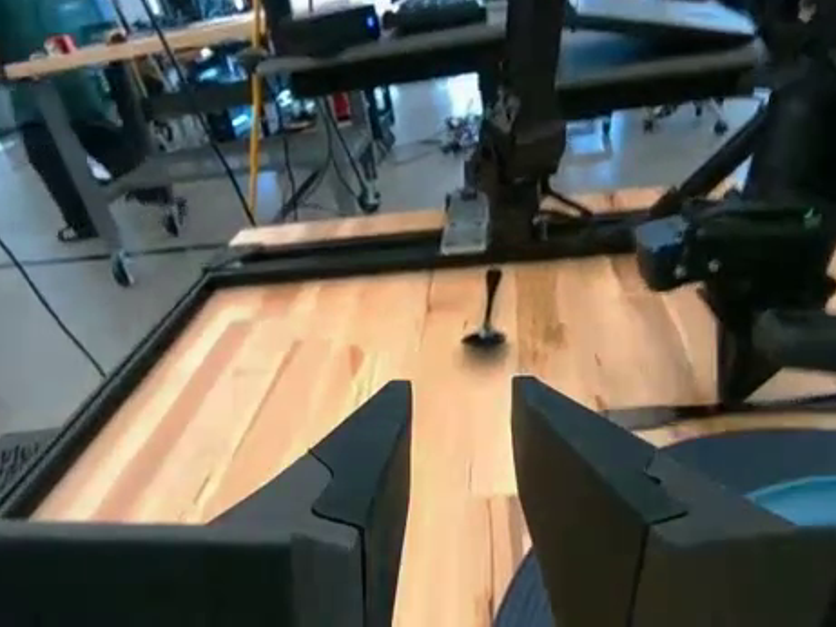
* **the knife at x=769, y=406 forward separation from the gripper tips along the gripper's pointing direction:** 26.6 centimetres
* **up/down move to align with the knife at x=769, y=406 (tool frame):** 15.1 centimetres down
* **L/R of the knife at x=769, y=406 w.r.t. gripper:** right
